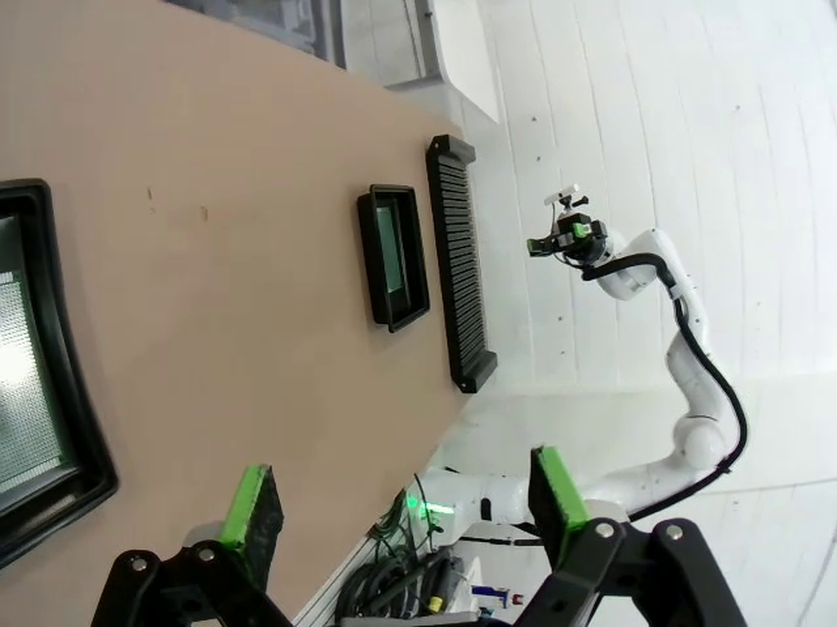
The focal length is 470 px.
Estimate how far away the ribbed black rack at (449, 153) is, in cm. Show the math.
Physical span ≈ 46.6 cm
Edge pixels: (448, 136), (475, 392)
Span in pixels = √((475 − 448)² + (392 − 136)²) = 257 px
Depth = focal length × physical span / span in pixels = 470 × 46.6 / 257 = 85.2 cm
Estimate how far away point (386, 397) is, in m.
0.629
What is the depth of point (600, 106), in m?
1.702
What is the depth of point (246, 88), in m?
0.387
